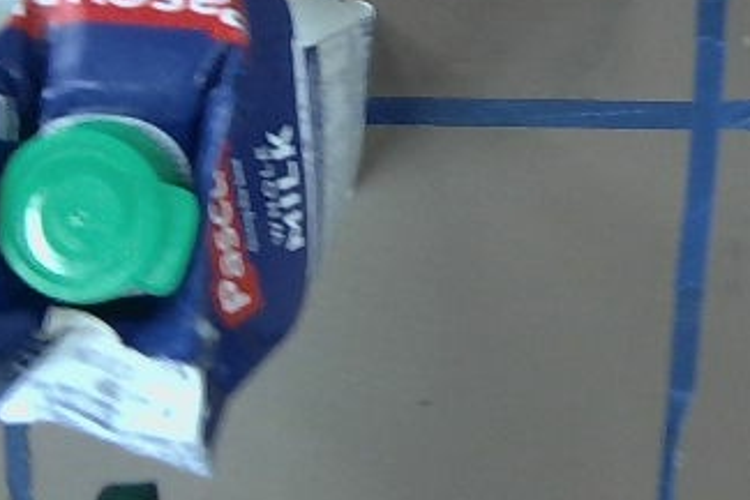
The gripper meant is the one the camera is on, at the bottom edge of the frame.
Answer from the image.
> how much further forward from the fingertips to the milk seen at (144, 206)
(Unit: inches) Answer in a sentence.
Projected onto the approach axis, the distance from the fingertips to the milk seen at (144, 206) comes to 0.9 in.
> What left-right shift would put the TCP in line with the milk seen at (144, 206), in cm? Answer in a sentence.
The TCP must translate sideways to align with the milk seen at (144, 206), by 5.5 cm left.
